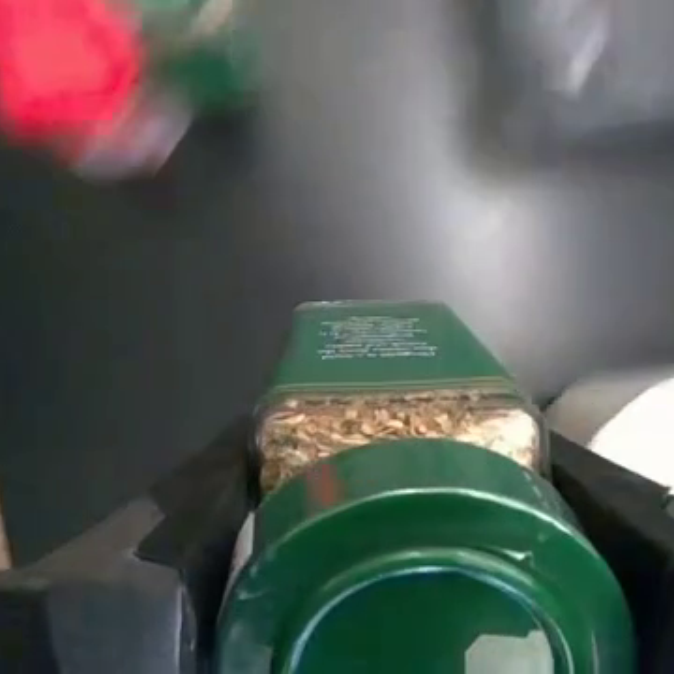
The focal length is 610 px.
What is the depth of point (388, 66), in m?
0.30
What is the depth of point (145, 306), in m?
0.31
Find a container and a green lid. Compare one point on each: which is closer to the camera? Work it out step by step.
Container: at (390, 375), depth ~ 9.0 cm
Green lid: at (424, 571), depth ~ 6.1 cm
Depths: 6.1 < 9.0
Closer to the camera: green lid
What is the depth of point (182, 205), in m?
0.31
